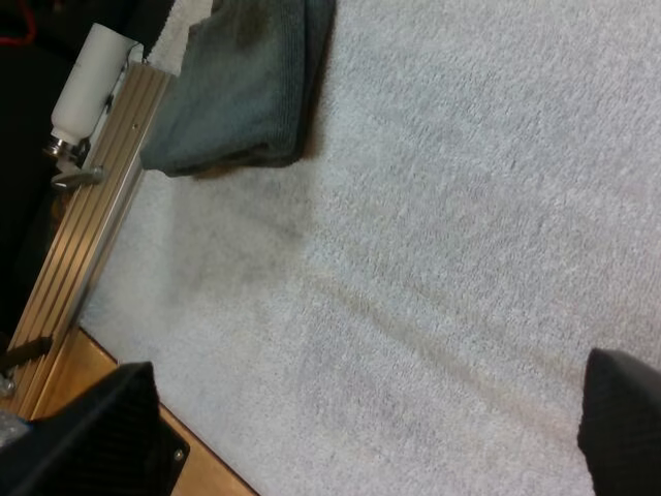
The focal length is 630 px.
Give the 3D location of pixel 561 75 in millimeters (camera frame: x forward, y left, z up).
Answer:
(372, -131, 107)

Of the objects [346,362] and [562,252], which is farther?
[346,362]

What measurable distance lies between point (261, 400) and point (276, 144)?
0.606 feet

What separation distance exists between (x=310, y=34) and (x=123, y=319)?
0.301 meters

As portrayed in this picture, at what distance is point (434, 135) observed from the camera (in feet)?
1.366

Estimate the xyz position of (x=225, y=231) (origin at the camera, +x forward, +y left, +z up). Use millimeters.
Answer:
(519, 93, 21)

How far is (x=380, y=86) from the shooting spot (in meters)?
0.454

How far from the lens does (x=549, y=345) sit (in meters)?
0.340

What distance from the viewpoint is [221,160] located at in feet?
1.651

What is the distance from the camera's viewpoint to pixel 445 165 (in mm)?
406

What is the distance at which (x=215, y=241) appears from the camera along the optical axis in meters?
0.524

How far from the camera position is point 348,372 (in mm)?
415

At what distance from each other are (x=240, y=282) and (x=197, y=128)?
128 mm

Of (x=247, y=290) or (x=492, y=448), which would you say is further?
(x=247, y=290)

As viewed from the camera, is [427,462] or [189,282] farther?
[189,282]

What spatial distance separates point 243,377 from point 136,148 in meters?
0.274

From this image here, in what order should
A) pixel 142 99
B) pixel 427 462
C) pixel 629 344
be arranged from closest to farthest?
1. pixel 629 344
2. pixel 427 462
3. pixel 142 99

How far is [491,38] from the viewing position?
0.407m

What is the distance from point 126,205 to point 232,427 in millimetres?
261

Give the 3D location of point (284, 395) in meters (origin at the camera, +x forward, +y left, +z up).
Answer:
(0.443, 0.038, -0.097)

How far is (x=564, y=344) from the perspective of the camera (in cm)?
33.6

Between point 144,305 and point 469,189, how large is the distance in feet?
1.041

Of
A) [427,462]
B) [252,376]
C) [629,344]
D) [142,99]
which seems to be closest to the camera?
[629,344]
